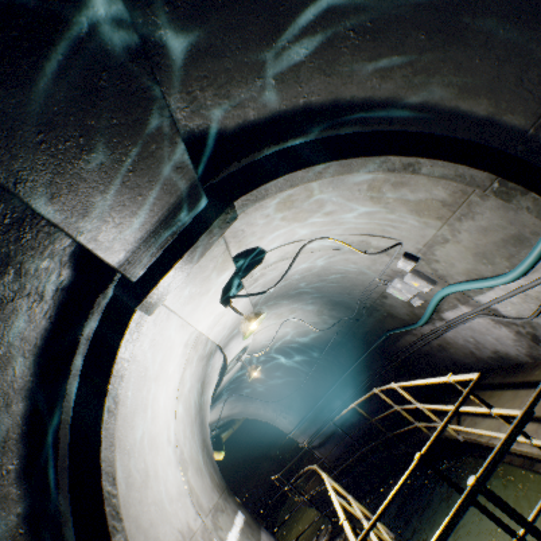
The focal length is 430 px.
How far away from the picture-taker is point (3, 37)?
141cm

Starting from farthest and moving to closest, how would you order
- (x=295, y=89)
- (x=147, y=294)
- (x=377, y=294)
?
(x=377, y=294)
(x=147, y=294)
(x=295, y=89)

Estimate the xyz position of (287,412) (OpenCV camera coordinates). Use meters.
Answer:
(0.51, 4.28, 12.58)

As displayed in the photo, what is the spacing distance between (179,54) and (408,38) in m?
1.33

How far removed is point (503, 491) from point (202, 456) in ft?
15.2

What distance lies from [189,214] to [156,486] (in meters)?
2.95

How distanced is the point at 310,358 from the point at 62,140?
32.6 feet

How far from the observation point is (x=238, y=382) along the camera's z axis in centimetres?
1151

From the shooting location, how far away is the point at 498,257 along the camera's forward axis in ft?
15.1

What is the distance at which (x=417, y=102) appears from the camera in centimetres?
311

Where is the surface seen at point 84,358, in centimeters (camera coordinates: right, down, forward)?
(-131, 63, 301)

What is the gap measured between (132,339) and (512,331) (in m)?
5.03

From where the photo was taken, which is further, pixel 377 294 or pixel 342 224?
pixel 377 294

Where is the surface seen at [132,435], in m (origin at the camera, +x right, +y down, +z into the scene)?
(-1.30, 1.57, 4.00)

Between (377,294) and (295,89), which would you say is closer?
(295,89)

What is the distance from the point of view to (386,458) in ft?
31.8

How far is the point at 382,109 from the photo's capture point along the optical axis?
319cm

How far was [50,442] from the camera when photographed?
264 centimetres

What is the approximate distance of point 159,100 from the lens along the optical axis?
2.16 m

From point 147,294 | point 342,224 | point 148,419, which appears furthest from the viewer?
point 342,224

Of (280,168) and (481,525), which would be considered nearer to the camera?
(280,168)

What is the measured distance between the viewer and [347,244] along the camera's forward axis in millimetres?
5494

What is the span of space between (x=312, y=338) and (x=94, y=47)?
923 cm
